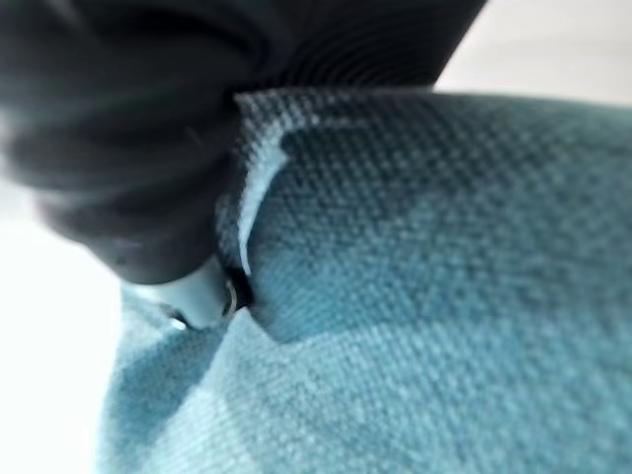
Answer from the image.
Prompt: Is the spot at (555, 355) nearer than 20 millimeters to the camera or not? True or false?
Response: false

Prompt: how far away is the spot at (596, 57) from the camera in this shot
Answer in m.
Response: 0.190 meters

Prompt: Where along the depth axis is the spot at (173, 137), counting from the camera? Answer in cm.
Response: 5.1 centimeters

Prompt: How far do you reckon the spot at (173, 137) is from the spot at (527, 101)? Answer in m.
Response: 0.058 meters

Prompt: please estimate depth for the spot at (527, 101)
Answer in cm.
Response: 5.1 centimeters

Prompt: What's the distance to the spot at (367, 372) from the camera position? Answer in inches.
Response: 2.5 inches

